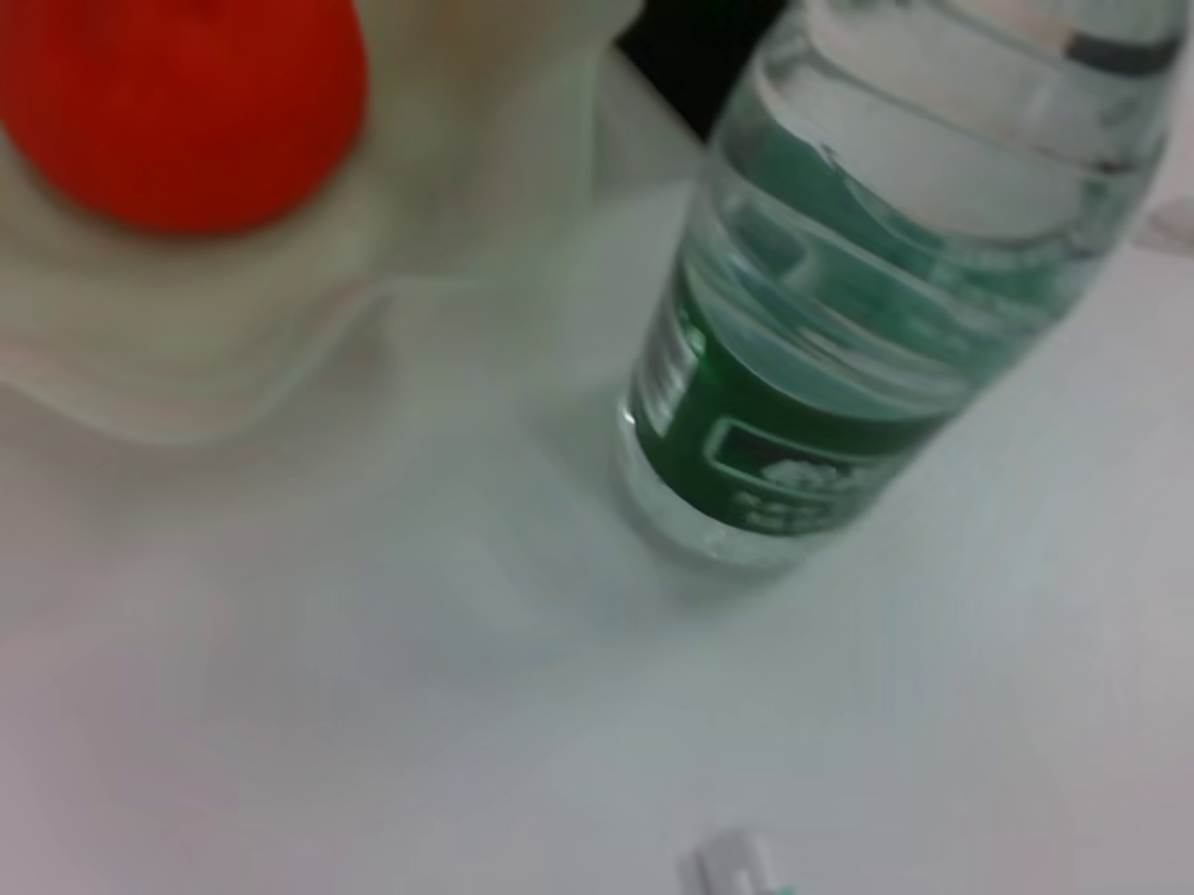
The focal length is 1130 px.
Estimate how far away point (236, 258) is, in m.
0.266
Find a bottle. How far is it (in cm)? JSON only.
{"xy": [840, 334], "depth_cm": 16.5}
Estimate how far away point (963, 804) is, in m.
0.239
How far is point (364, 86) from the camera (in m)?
0.271
